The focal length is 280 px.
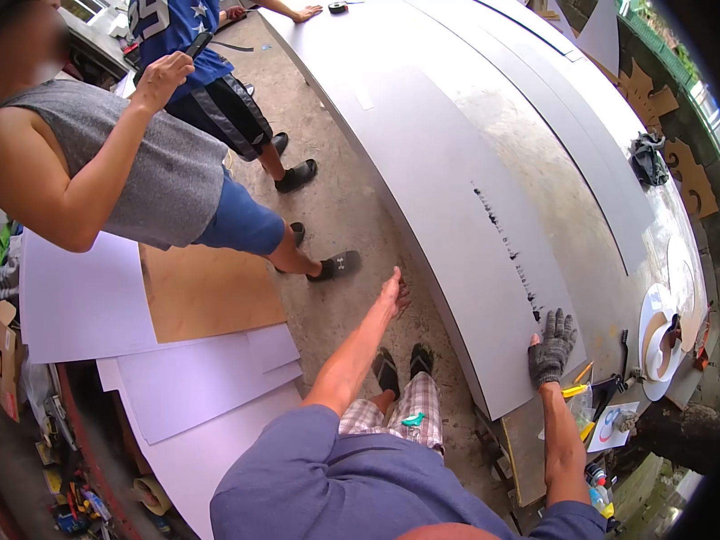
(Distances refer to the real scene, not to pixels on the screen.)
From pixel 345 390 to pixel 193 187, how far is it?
0.511 meters

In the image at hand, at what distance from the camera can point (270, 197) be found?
1513 millimetres

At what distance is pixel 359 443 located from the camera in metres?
0.439

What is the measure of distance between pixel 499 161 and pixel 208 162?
0.725 metres

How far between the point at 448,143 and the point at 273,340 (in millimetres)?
1118

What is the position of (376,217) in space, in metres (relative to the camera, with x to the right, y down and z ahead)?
(0.085, -0.268, 1.403)

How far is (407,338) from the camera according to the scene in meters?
1.314

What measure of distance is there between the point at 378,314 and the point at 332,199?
1.029 metres

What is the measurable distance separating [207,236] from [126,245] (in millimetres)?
458

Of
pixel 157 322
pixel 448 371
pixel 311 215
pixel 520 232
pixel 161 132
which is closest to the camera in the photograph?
pixel 161 132

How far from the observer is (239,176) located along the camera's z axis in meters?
1.587

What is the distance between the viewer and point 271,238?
78.7 cm

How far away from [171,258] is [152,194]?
599mm

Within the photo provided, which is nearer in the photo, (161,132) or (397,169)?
(161,132)

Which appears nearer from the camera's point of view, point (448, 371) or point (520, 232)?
point (520, 232)

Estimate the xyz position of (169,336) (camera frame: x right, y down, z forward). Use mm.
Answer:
(-641, 225, 758)

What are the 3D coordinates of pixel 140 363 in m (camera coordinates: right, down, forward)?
(-0.657, 0.285, 0.605)

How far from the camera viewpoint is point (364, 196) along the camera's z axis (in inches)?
56.69

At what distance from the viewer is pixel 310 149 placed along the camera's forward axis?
5.052ft

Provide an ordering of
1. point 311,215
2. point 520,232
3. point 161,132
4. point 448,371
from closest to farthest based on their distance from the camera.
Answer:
point 161,132, point 520,232, point 448,371, point 311,215

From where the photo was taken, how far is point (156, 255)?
0.846 meters

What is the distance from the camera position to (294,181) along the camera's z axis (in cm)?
146.2

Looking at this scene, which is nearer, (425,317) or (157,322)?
(157,322)
